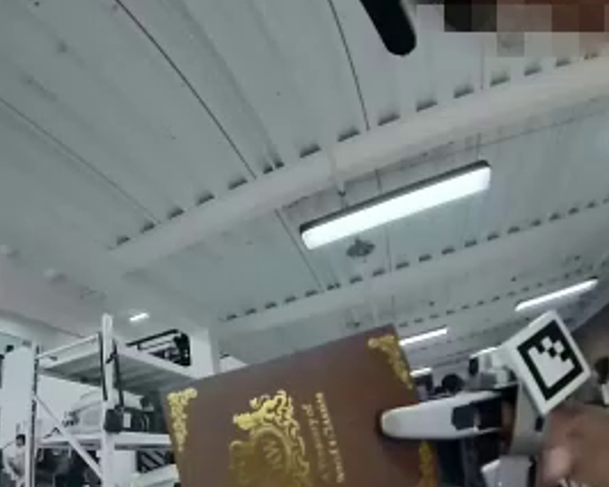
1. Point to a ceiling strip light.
<397, 206>
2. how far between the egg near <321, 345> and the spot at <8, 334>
I can't answer that: there isn't an egg in the photo.
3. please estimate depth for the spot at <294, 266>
It's 11.0 feet away.
